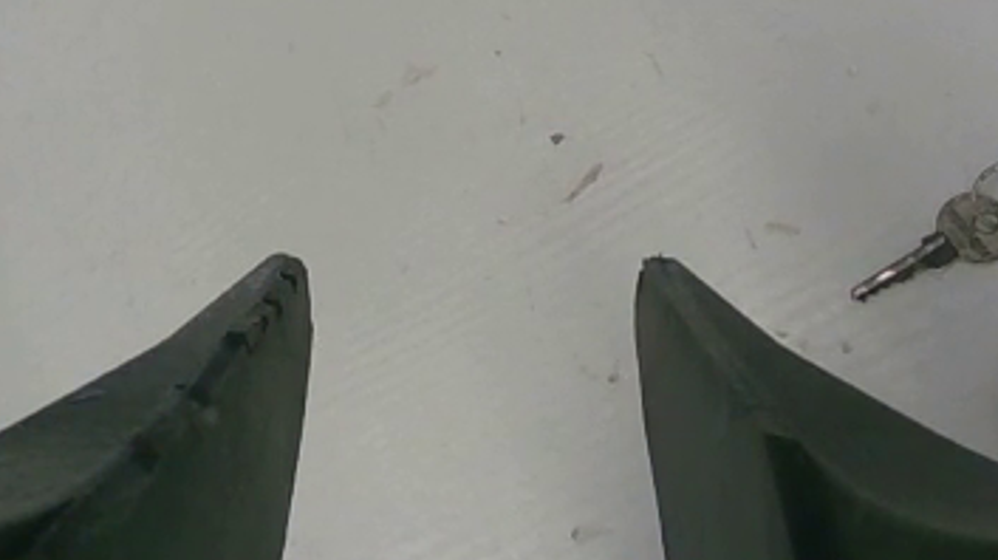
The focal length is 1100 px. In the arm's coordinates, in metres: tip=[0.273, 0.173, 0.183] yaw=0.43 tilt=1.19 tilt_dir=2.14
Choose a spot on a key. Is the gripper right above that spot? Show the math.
Key: at (973, 227)
Going straight down, the gripper lands at: (685, 381)
Offset right in the image ≈ 0.077 m
Offset up in the image ≈ 0.035 m
Image right, in the arm's axes = (cos(yaw), sin(yaw)) = (cos(0.43), sin(0.43)) = (0.909, 0.417)
Image up, in the arm's axes = (-sin(yaw), cos(yaw)) = (-0.417, 0.909)
Move = offset right × image right + offset up × image up = 0.077 × (0.909, 0.417) + 0.035 × (-0.417, 0.909) = (0.055, 0.064) m
Target = tip + move = (0.273, 0.173) + (0.055, 0.064) = (0.328, 0.237) m
Length of the move = √(0.055² + 0.064²) = 0.084 m
Lined up (within 0.02 m)? 0.084 ≥ 0.02, so no
